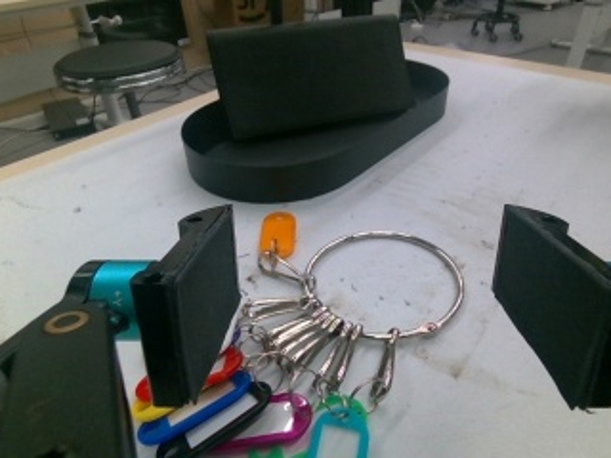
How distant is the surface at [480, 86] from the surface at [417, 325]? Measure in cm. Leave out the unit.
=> 38.1
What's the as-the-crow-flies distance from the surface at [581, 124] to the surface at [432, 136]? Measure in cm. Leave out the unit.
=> 15.2
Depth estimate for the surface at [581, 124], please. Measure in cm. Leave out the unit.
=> 38.5
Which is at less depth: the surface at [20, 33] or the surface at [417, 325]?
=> surface at [417, 325]
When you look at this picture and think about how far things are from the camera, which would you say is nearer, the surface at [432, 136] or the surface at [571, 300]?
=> surface at [571, 300]
